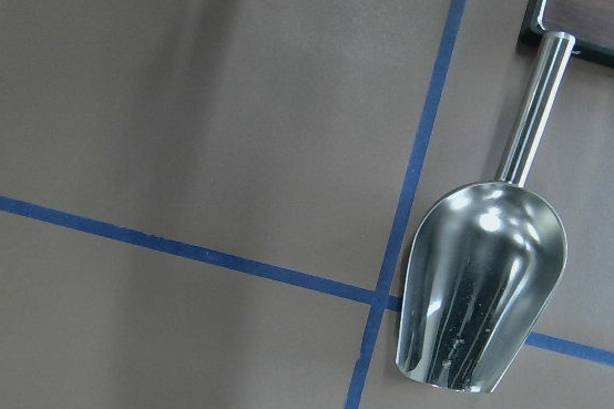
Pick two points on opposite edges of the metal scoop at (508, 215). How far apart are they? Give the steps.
Physical size ≈ 7.7 cm
Opposite edges: (456, 189), (566, 244)
Size in pixels = √((566 - 456)² + (244 - 189)²) = 123 px
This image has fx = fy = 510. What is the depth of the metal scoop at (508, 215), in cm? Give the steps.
Distance = focal length × physical size / size in pixels = 510 × 7.7 / 123 = 31.9 cm
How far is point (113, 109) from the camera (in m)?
0.36
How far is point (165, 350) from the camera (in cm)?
36.1
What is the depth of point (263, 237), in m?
0.36
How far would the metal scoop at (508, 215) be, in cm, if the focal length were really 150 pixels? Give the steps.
Distance = focal length × physical size / size in pixels = 150 × 7.7 / 123 = 9.4 cm
